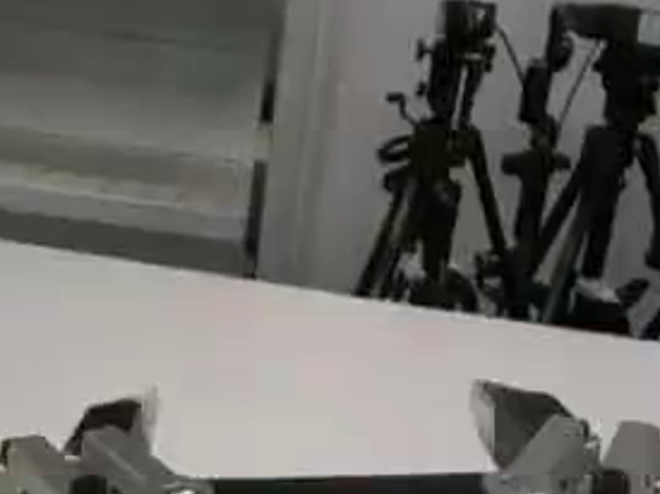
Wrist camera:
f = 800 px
Q1. So how far away from us is the spot at pixel (123, 85) in this picture? Roughly is fine. Reply in plain English.
A1. Roughly 1.4 metres.

Q2. If I'm looking through this camera, how far away is the spot at pixel (397, 456)? Roughly is fine. Reply in plain English.
A2. Somewhere near 0.4 metres.

Q3. Distance of the spot at pixel (73, 375) from the lens? Roughly is fine. Reply in plain English.
A3. Estimated at 0.4 metres.

Q4. Is the spot at pixel (243, 121) less than 0.6 metres away from where the picture was taken? Return a boolean.
A4. False

Q5. Need depth of the spot at pixel (298, 389) from the camera. Roughly is fine. Reply in plain English.
A5. 0.5 metres or so.

Q6. distance from camera to the spot at pixel (102, 250)? Roughly is fine. Reply in plain English.
A6. It's about 1.5 metres away.

